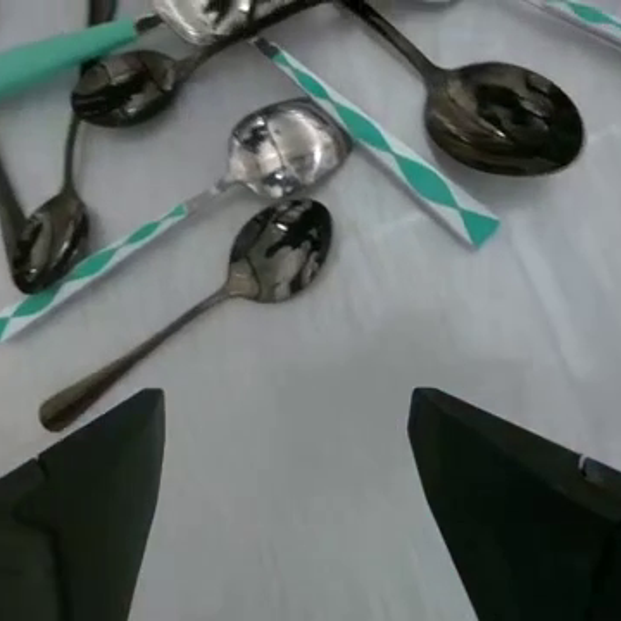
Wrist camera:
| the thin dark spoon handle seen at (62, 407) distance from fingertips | 19.4 cm. |
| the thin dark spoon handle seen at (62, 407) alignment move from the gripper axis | Left by 9.5 cm; down by 8.5 cm. |
